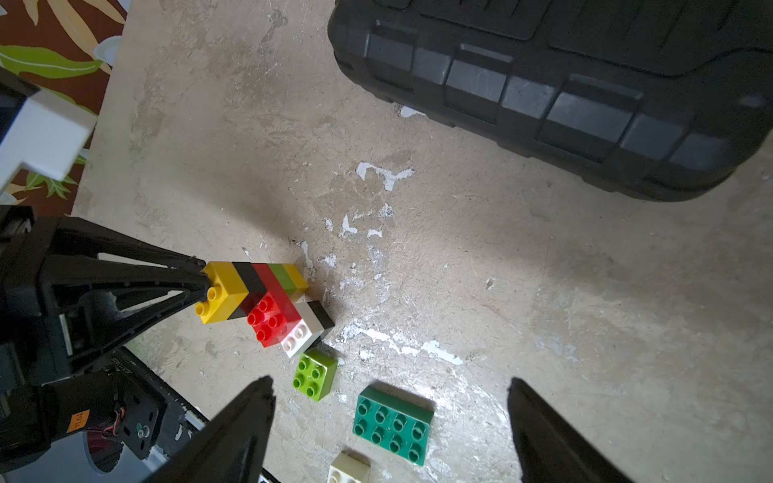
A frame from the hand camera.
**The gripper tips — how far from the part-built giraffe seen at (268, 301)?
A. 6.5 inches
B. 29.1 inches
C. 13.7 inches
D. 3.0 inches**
A

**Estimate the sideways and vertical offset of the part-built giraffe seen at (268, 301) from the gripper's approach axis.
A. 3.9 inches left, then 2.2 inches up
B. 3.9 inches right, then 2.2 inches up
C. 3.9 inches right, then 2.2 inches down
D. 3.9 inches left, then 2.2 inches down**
D

